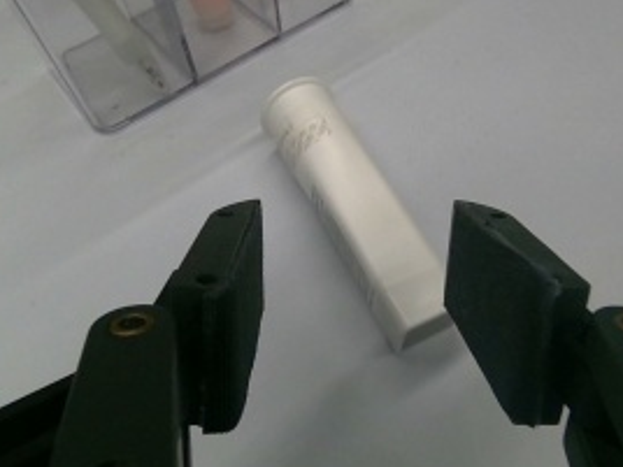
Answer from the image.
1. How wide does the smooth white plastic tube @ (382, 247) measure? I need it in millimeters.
24
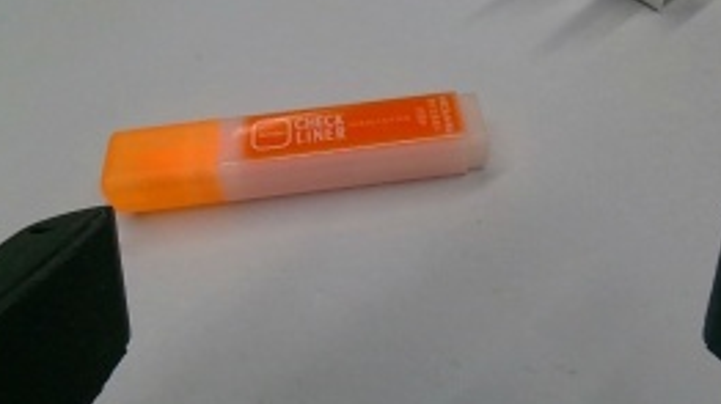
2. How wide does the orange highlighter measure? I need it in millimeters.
26
